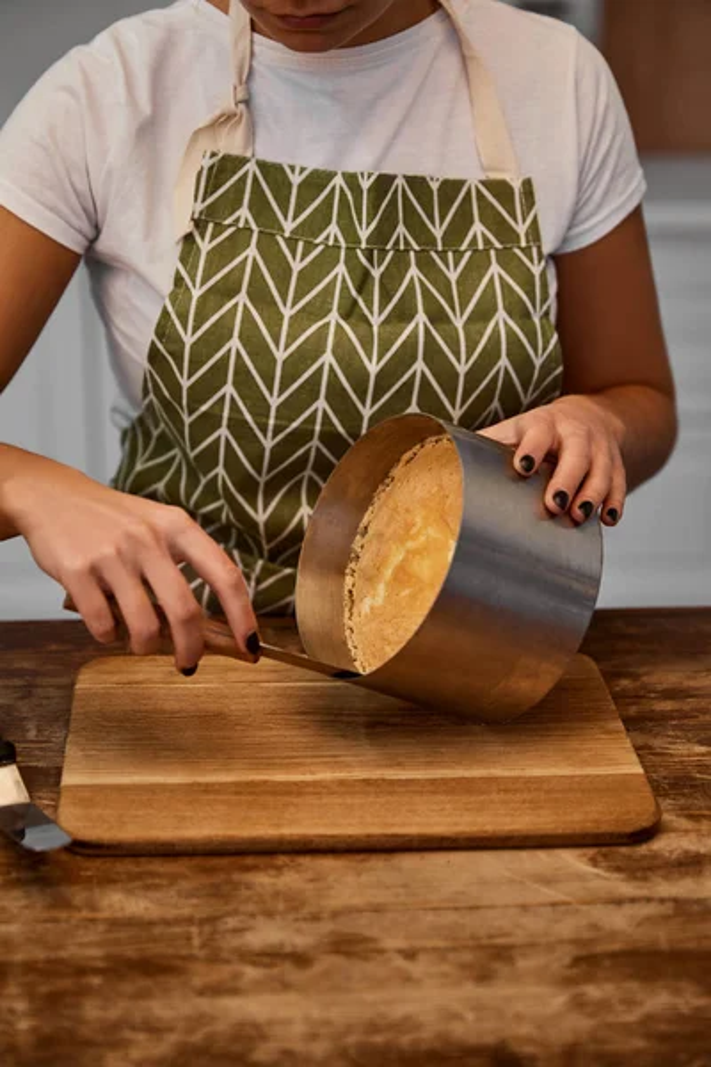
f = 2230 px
Query: How much distance separates the camera from the wooden cutting board?
Result: 4.2 ft
Query: How long is the knife handle seen at (210, 630)?
Result: 0.4 ft
Query: Length of the wooden cutting board?
Result: 1.1 ft
Query: Would you say the knife handle seen at (210, 630) is wider than 0.041 ft? Reply YES or NO.
Result: YES
